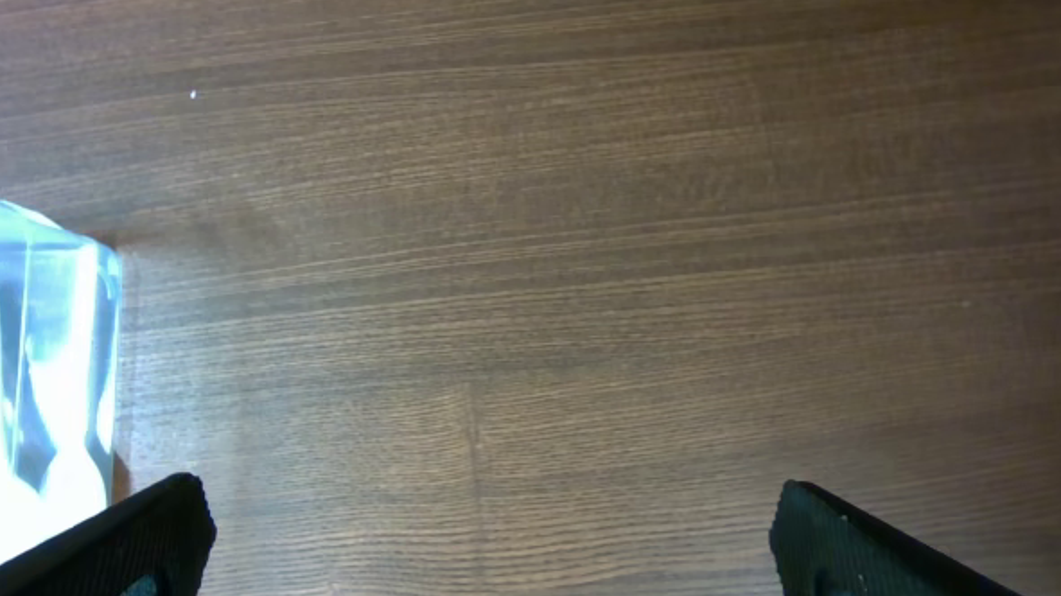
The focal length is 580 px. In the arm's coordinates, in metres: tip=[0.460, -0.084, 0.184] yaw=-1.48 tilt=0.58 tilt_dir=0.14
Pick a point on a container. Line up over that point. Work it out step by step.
Container: at (18, 277)
Spot straight below the gripper: (503, 422)
Error right in the picture ≈ -0.260 m
Error up in the picture ≈ 0.073 m
Picture right, in the arm's axes = (cos(yaw), sin(yaw)) = (cos(-1.48), sin(-1.48)) = (0.091, -0.996)
Picture up, in the arm's axes = (-sin(yaw), cos(yaw)) = (0.996, 0.091)
Move = error right * picture right + error up * picture up = -0.260 * (0.091, -0.996) + 0.073 * (0.996, 0.091) = (0.049, 0.266) m
New position = tip + move = (0.460, -0.084) + (0.049, 0.266) = (0.509, 0.182) m
Distance to move = sqrt(0.049^2 + 0.266^2) = 0.270 m
Already lined up (within 0.02 m)? 0.270 >= 0.02, so no
